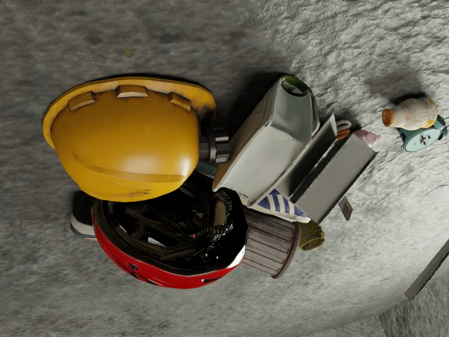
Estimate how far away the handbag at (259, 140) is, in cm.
75.5
